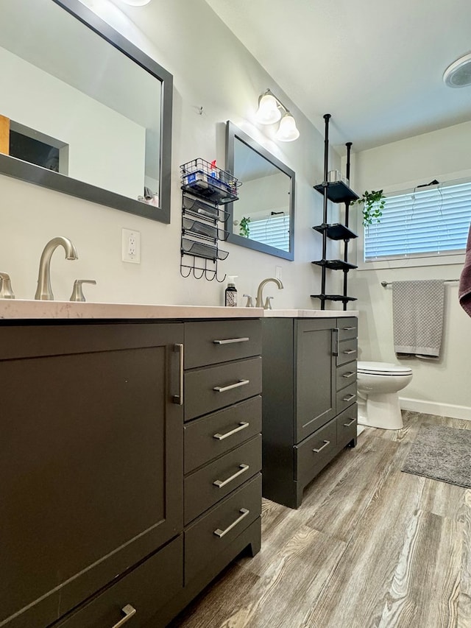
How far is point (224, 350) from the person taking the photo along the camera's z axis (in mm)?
1003

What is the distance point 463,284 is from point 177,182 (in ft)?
3.90

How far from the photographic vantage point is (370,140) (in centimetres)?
300

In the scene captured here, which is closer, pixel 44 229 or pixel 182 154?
pixel 44 229

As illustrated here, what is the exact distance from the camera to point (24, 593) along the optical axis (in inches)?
22.5

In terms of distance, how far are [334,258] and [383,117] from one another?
1.19m

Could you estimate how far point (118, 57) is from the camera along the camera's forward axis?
1.25 meters

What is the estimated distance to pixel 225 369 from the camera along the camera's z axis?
1008 millimetres

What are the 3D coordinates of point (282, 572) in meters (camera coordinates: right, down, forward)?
(0.16, 0.89, 1.12)

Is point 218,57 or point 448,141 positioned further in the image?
point 448,141

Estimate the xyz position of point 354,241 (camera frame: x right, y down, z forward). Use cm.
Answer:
(120, -73, 329)

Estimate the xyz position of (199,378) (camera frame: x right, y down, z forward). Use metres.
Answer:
(-0.10, 0.18, 0.91)

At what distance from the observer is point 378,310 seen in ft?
10.3

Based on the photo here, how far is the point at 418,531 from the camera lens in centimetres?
135

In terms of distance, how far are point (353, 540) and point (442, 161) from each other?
9.89ft

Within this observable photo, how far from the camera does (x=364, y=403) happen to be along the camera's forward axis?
2.67 meters

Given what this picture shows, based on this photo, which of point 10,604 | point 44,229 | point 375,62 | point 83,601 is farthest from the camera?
point 375,62

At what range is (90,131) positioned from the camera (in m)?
1.18

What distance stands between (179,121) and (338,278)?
2.23 metres

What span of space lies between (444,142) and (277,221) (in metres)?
1.85

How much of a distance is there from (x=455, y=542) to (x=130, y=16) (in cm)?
241

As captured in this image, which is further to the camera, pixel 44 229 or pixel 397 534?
pixel 397 534

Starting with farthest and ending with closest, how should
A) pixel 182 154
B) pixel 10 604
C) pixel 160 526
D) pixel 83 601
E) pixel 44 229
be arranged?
pixel 182 154 > pixel 44 229 > pixel 160 526 > pixel 83 601 > pixel 10 604
